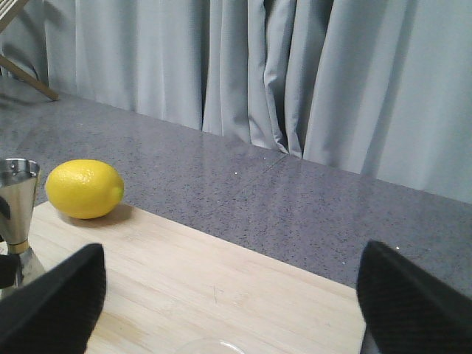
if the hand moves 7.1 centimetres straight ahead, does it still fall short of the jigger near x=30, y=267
yep

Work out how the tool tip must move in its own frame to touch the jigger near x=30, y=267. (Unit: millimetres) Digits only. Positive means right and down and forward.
(-156, 95, 135)

